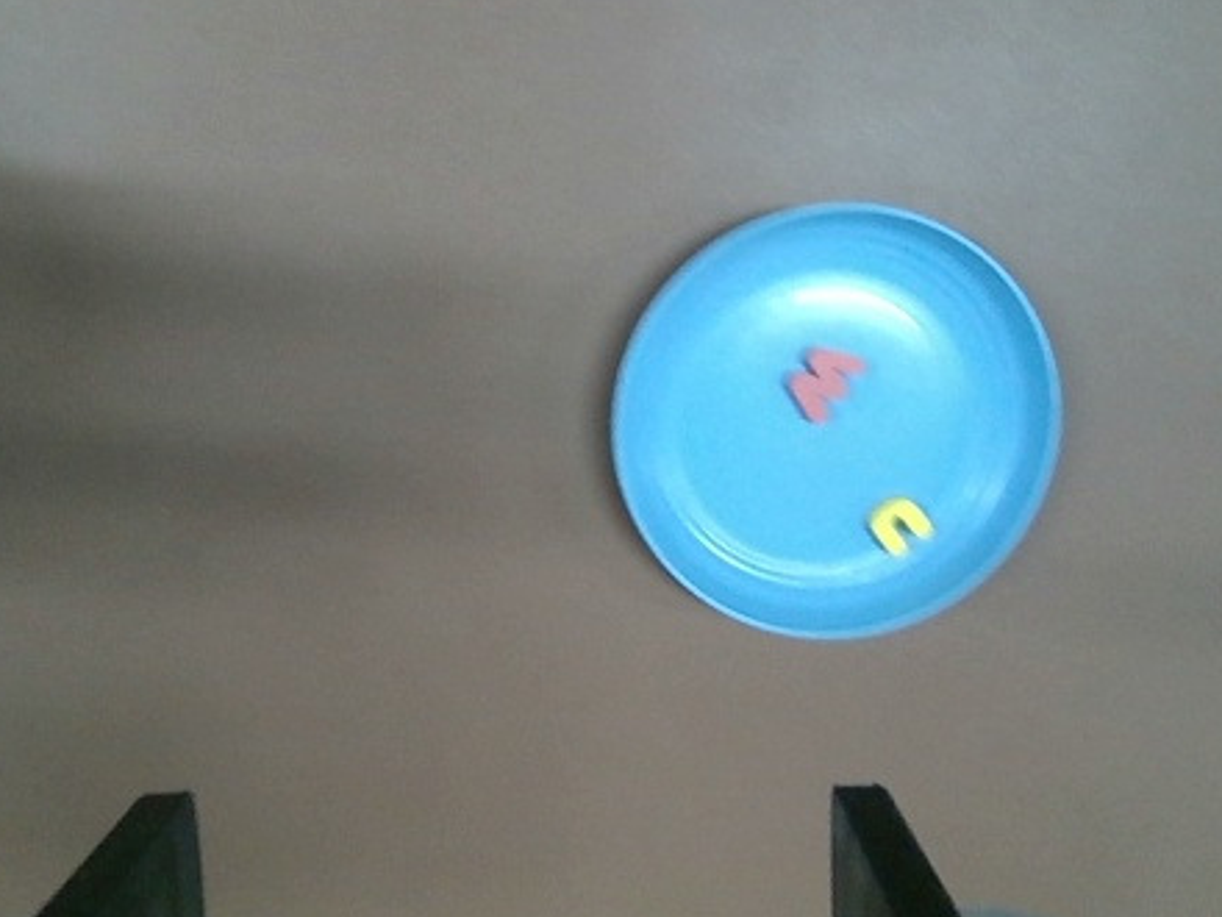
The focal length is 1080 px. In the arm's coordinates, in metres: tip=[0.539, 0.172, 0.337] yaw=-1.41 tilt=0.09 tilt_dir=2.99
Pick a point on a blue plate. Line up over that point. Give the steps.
Blue plate: at (840, 415)
Where the gripper would land: (577, 395)
Error right in the picture ≈ 0.120 m
Error up in the picture ≈ -0.009 m
Picture right, in the arm's axes = (cos(yaw), sin(yaw)) = (cos(-1.41), sin(-1.41)) = (0.160, -0.987)
Picture up, in the arm's axes = (-sin(yaw), cos(yaw)) = (0.987, 0.160)
Move = error right * picture right + error up * picture up = 0.120 * (0.160, -0.987) + (-0.009) * (0.987, 0.160) = (0.010, -0.120) m
Target = tip + move = (0.539, 0.172) + (0.010, -0.120) = (0.549, 0.052) m
Distance to move = sqrt(0.010^2 + (-0.120)^2) = 0.120 m
Lined up already (within 0.02 m)? 0.120 >= 0.02, so no
